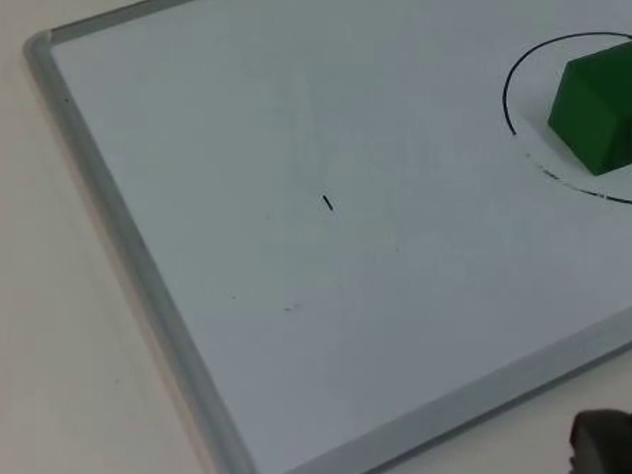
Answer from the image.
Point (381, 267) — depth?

474 mm.

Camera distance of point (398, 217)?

495 mm.

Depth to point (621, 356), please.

439 mm.

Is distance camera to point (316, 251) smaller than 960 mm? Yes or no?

Yes.

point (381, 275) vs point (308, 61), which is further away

Point (308, 61).

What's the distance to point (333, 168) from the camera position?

522 mm.

